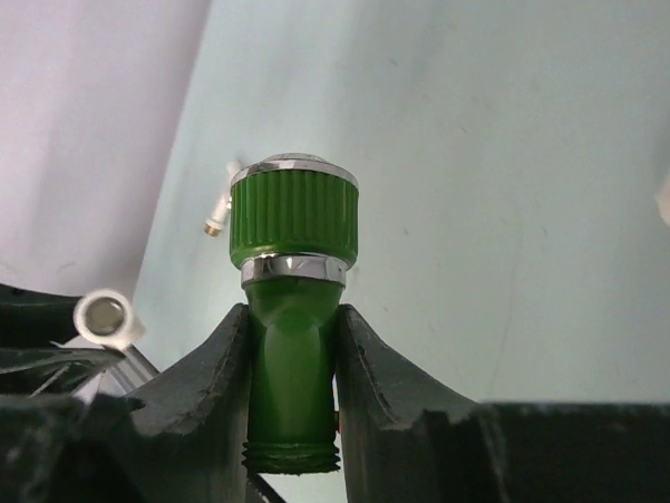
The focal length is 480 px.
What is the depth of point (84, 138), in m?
0.812
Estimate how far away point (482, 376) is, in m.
0.390
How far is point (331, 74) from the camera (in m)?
0.583
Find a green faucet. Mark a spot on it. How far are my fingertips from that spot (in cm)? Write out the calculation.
Where the fingertips would meet: pixel (294, 311), depth ~ 14.9 cm
Green faucet: pixel (293, 264), depth ~ 12.3 cm
Ahead = object depth - fingertip depth = 12.3 - 14.9 = -2.6 cm
Right of the fingertips ~ 0.0 cm
Down from the fingertips ~ -1.5 cm
Straight-line distance = sqrt(ahead**2 + right**2 + down**2) = sqrt((-2.6)**2 + 0.0**2 + (-1.5)**2) = 3.0 cm
